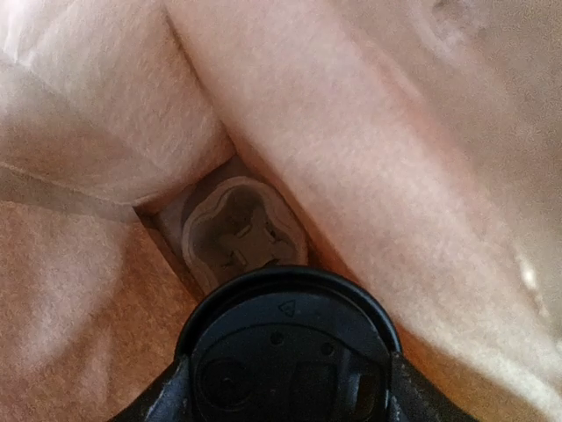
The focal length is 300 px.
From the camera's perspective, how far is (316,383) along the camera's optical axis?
82mm

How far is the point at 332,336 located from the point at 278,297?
0.021 m

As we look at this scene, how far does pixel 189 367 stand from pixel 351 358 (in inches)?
2.04

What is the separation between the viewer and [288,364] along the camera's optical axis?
3.37 inches

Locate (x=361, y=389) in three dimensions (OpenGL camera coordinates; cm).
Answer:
(2.3, -5.3, -7.9)

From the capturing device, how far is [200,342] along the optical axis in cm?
8.8

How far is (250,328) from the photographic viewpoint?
90 mm

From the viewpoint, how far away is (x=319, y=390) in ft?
0.267

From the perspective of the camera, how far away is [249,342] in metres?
0.089

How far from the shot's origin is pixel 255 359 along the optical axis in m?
0.087

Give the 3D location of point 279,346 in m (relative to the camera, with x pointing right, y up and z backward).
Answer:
(-0.002, -0.041, -0.088)

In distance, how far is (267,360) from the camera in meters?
0.086

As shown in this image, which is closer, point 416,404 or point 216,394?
point 416,404

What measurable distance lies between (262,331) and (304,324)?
1.3 cm

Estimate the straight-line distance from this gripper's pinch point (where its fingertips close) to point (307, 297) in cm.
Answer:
2.8

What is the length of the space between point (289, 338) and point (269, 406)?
0.077 ft

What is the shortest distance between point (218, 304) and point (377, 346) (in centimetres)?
5.5

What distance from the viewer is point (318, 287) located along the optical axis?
98mm

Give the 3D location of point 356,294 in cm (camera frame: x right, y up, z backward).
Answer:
(2.4, -2.6, -9.6)

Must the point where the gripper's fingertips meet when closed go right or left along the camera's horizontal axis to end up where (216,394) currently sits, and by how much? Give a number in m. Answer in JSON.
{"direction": "left", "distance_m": 0.023}

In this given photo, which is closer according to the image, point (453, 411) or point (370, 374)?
point (453, 411)

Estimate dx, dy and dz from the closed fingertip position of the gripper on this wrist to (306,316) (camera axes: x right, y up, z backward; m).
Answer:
(0.006, 0.021, 0.002)

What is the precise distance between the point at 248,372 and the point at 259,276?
1.28 inches
